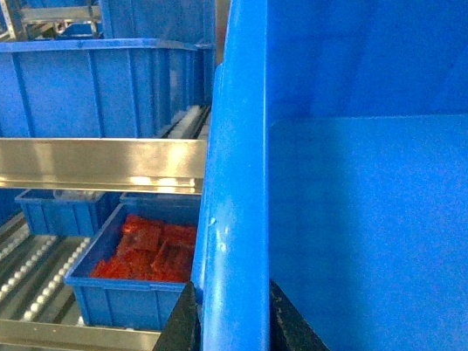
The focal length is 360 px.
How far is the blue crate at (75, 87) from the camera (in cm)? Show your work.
Physical size ≈ 16.1 cm
Edge pixels: (75, 40), (75, 136)
Size in pixels = 136 − 40 = 96 px
Distance from the camera = focal length × physical size / size in pixels = 360 × 16.1 / 96 = 60.4 cm
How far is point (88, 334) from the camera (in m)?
0.95
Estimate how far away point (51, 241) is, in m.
1.40
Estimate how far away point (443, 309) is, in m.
0.22
